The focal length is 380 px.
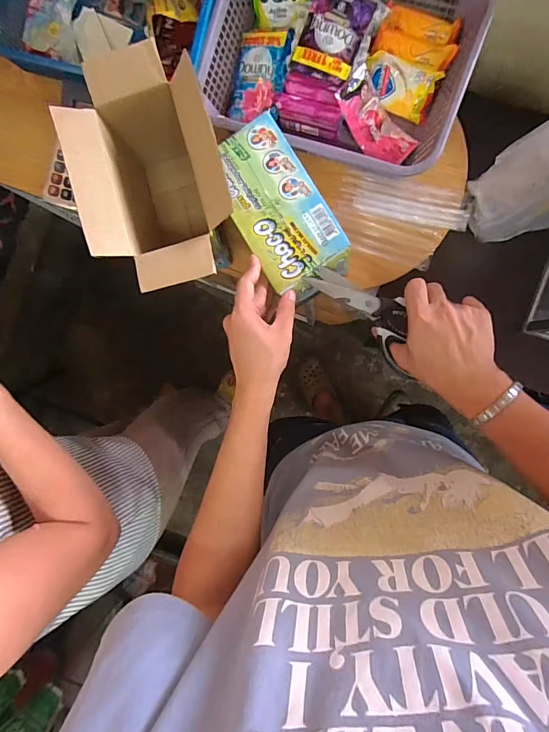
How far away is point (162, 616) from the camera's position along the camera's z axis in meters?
0.307

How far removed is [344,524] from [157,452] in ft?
1.401

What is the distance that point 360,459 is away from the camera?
0.444 metres

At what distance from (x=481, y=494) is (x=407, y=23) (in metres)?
0.613

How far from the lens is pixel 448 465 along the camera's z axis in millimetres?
397

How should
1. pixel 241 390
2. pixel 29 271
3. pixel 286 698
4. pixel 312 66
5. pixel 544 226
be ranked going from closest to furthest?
pixel 286 698 < pixel 241 390 < pixel 544 226 < pixel 312 66 < pixel 29 271

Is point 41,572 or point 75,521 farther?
point 75,521

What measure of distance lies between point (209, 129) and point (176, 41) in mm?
314

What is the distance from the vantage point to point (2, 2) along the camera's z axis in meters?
0.613

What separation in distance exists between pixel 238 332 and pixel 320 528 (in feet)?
0.706

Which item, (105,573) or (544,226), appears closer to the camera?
(544,226)

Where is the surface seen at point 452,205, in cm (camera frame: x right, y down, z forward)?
(26.0, -23.6, 55.9)

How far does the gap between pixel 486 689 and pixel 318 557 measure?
6.00 inches

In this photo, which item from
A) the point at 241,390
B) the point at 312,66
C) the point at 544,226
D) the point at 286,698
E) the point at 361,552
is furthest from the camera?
the point at 312,66

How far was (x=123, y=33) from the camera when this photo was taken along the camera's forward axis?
2.041 feet

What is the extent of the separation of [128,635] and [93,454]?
36.5 cm

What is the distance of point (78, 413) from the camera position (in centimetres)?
135.6

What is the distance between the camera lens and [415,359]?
40.3 cm

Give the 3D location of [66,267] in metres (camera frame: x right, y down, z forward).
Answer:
(-0.729, -0.346, 1.340)

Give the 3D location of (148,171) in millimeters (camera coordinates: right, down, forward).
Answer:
(-202, -313, 613)

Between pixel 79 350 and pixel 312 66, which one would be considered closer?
pixel 312 66

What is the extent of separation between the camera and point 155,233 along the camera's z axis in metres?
0.575

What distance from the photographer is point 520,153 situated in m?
0.421
